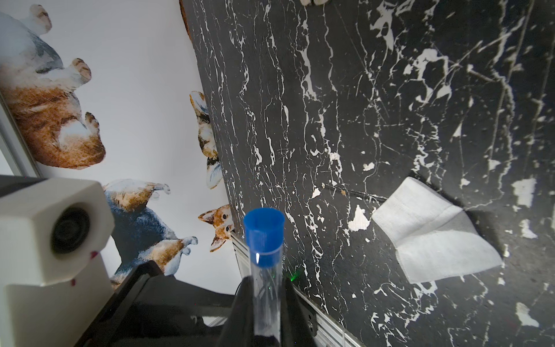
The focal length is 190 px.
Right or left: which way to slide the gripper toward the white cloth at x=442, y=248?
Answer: right
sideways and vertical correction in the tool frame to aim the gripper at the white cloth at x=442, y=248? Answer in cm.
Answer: 15.9 right, then 4.8 down
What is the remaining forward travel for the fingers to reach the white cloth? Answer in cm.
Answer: 7.1
